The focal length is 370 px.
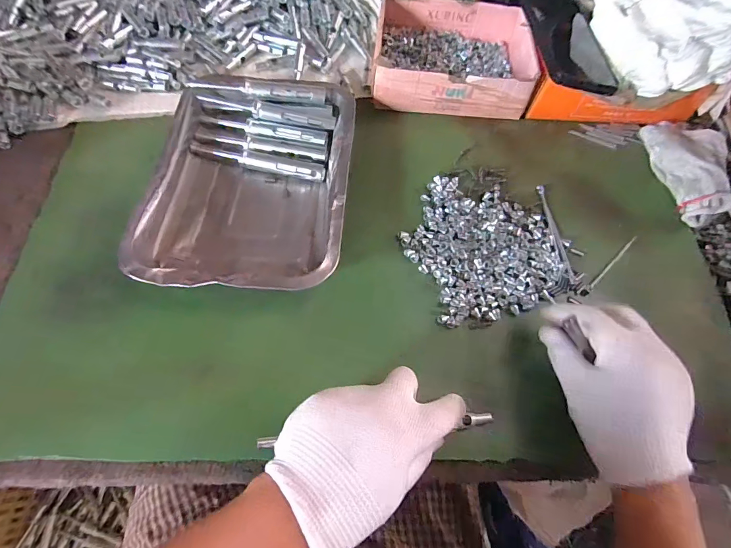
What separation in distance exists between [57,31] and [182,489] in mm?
543

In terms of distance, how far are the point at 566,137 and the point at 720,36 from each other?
138 mm

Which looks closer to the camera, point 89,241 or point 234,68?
point 89,241

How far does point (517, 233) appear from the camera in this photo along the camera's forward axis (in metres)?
0.357

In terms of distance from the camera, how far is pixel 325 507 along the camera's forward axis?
196 mm

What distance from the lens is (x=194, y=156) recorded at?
15.30 inches

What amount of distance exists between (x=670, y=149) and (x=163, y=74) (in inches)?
21.76

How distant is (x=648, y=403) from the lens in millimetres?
233

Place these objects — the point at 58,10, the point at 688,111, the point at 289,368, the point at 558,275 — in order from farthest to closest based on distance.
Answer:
the point at 58,10 > the point at 688,111 > the point at 558,275 > the point at 289,368

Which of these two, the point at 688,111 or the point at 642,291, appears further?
the point at 688,111

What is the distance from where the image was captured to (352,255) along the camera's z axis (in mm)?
345

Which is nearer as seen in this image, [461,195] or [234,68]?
[461,195]

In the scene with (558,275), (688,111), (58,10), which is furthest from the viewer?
(58,10)

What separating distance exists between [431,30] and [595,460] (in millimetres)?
481

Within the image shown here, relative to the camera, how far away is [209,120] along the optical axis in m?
0.399

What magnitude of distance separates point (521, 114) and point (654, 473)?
1.188ft

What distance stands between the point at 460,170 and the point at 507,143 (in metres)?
0.075

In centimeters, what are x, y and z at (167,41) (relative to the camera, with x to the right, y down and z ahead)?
(-24.2, -28.5, 45.3)

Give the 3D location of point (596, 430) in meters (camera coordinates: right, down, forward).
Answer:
(0.159, 0.108, 0.252)

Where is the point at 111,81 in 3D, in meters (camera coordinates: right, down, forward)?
(-0.290, -0.220, 0.421)

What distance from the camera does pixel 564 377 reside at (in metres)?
0.276

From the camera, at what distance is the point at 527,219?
1.207ft

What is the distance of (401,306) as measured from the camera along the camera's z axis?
0.332 m
